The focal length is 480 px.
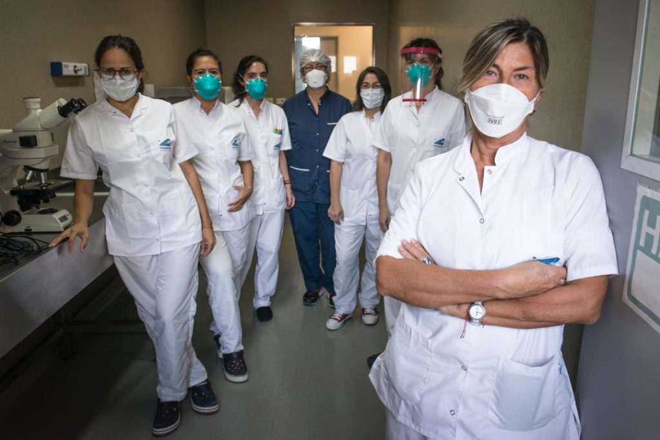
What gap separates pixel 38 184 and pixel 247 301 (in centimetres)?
148

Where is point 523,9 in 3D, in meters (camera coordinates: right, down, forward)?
(0.69, -0.75, 1.72)

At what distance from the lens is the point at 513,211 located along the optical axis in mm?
997

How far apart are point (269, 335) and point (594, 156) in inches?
77.6

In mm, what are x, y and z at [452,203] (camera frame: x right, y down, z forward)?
(270, -37, 1063)

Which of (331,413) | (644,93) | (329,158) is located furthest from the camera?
(329,158)

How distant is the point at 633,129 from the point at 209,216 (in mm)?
1666

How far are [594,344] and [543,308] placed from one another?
208mm

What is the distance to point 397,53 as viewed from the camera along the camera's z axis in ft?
15.6

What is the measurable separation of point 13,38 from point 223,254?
4.94 feet

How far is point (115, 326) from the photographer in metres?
2.43

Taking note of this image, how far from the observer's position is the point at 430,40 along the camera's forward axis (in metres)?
2.14

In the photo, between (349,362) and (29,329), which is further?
(349,362)

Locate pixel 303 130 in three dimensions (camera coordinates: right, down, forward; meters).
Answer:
(-0.15, -0.53, 2.84)

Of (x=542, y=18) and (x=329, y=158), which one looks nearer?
(x=542, y=18)

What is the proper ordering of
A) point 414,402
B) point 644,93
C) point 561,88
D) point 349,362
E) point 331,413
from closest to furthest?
1. point 644,93
2. point 414,402
3. point 561,88
4. point 331,413
5. point 349,362

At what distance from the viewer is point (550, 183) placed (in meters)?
0.99

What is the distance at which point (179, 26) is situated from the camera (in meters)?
5.02

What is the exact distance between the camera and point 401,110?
219 cm

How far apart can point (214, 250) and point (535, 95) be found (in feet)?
4.97

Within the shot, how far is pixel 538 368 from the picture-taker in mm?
976

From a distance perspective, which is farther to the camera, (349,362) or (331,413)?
(349,362)

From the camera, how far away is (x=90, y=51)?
3162 millimetres
